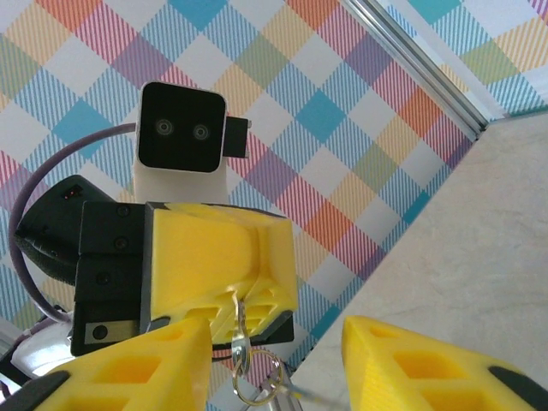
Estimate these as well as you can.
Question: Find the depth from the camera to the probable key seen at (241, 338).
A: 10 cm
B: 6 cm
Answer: A: 10 cm

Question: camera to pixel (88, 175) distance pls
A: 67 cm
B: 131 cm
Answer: A: 67 cm

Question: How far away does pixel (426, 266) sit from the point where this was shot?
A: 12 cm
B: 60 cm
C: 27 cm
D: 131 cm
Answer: B: 60 cm

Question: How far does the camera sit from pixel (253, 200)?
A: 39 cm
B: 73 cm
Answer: B: 73 cm

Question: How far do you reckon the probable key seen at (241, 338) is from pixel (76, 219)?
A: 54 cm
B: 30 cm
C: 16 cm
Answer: C: 16 cm

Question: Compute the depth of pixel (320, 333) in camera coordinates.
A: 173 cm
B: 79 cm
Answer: B: 79 cm

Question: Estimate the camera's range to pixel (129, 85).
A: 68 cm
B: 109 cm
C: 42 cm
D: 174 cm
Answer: A: 68 cm

